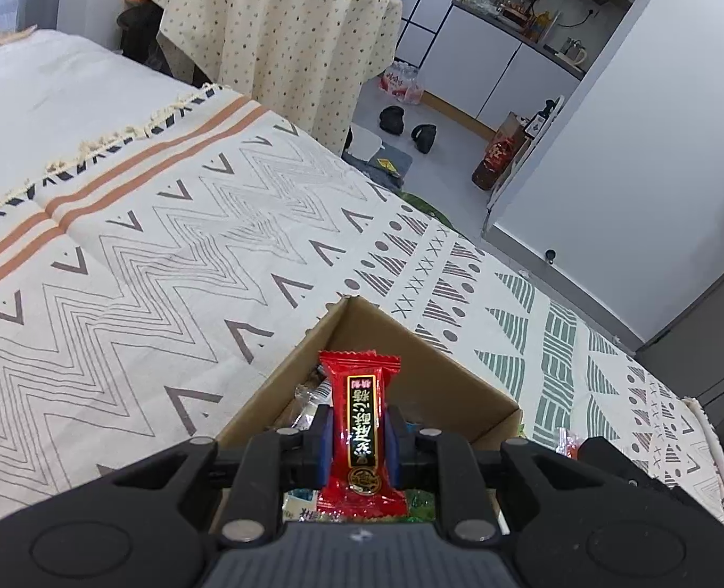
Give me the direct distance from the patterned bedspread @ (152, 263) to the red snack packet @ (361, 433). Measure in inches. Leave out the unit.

12.0

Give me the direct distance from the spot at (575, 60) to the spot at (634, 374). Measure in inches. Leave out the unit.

100.0

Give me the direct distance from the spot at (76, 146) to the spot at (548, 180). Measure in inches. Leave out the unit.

55.5

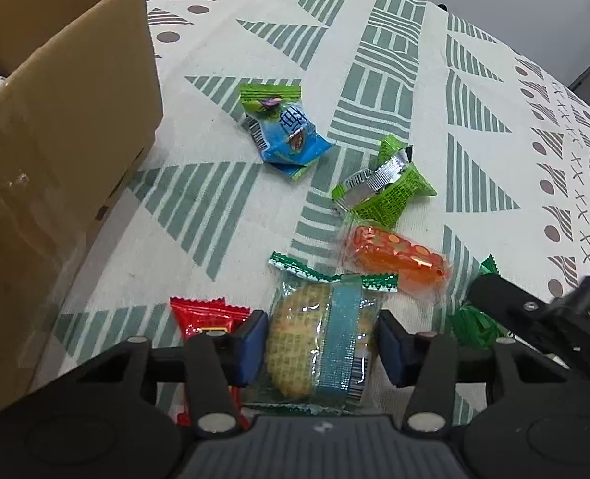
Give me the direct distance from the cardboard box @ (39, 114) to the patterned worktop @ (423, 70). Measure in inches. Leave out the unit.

11.2

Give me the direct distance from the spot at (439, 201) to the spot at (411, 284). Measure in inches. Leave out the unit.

2.6

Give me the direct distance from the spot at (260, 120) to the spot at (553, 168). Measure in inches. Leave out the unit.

10.5

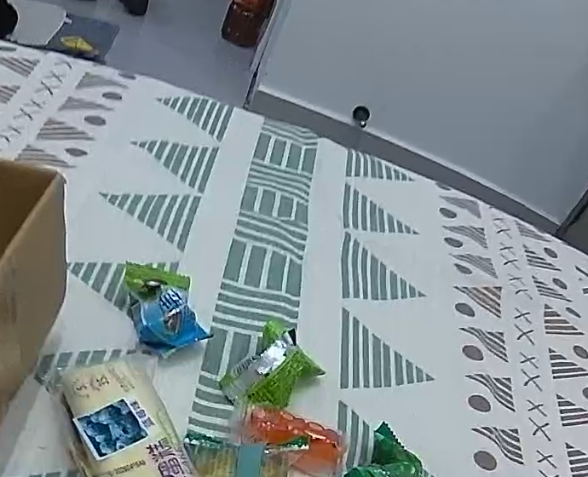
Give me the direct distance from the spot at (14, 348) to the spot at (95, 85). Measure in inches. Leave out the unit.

14.6

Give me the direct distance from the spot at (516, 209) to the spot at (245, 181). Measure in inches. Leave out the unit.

52.2

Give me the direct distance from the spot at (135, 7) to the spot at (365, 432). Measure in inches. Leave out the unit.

70.2

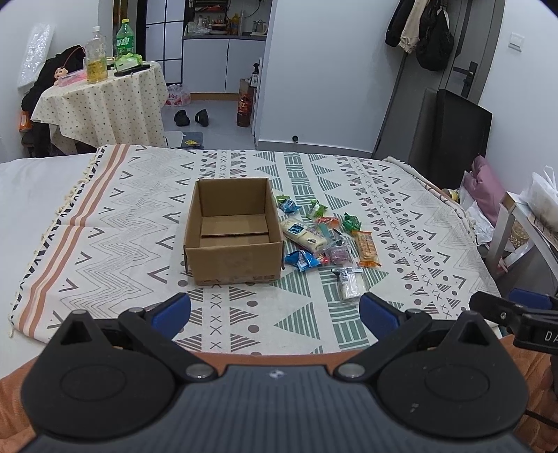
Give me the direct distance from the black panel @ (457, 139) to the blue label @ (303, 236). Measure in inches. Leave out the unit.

31.3

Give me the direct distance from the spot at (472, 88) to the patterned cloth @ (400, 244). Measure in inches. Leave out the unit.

40.5

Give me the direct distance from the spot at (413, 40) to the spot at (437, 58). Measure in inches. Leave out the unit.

7.4

